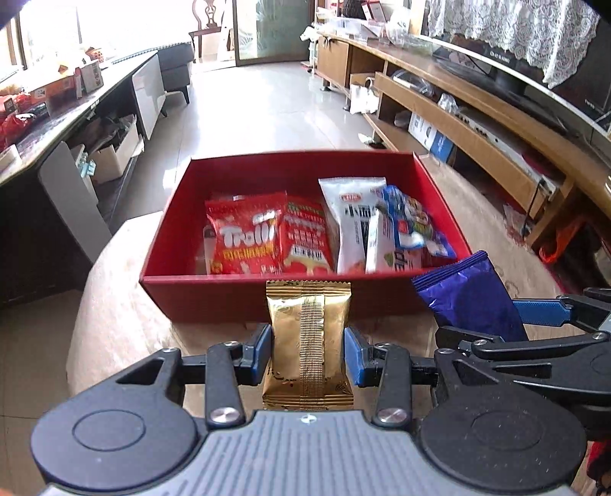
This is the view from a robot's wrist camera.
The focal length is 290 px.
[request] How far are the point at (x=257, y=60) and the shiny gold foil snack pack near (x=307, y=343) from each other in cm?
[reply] A string stretched from the point at (x=257, y=60) to the shiny gold foil snack pack near (x=307, y=343) would measure 266.7cm.
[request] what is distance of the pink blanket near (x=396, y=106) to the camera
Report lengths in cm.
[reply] I'd need a view that shows the pink blanket, and this one doesn't.
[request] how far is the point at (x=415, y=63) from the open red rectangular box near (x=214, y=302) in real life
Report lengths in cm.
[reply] Straight-line distance, the open red rectangular box near (x=214, y=302) to the point at (x=415, y=63): 82.0cm.
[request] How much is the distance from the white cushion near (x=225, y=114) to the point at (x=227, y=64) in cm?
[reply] I can't answer that: there isn't a white cushion in the photo.
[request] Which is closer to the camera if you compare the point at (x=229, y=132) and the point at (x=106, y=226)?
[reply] In the depth comparison of the point at (x=229, y=132) and the point at (x=106, y=226), the closer one is the point at (x=106, y=226).
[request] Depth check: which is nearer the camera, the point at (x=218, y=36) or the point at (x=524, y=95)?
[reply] Checking the point at (x=218, y=36) against the point at (x=524, y=95), the one with less depth is the point at (x=524, y=95).
